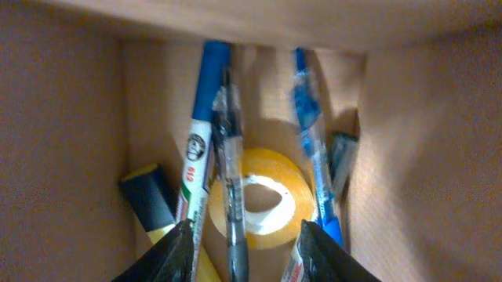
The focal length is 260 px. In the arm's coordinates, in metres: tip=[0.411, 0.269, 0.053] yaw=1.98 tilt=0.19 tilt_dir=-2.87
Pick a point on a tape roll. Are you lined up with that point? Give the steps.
Tape roll: pixel (269, 171)
Going straight down, the gripper lands at: (246, 192)
Error right in the picture ~ 0.012 m
Error up in the picture ~ 0.008 m
Picture right, in the arm's axes = (cos(yaw), sin(yaw)) = (cos(1.98), sin(1.98)) = (-0.398, 0.917)
Picture up, in the arm's axes = (-sin(yaw), cos(yaw)) = (-0.917, -0.398)
Move = error right * picture right + error up * picture up = 0.012 * (-0.398, 0.917) + 0.008 * (-0.917, -0.398) = (-0.012, 0.008) m
Target = tip + move = (0.411, 0.269) + (-0.012, 0.008) = (0.399, 0.277) m
Length of the move = sqrt((-0.012)**2 + 0.008**2) = 0.014 m
Lined up (within 0.02 m)? 0.014 < 0.02, so yes
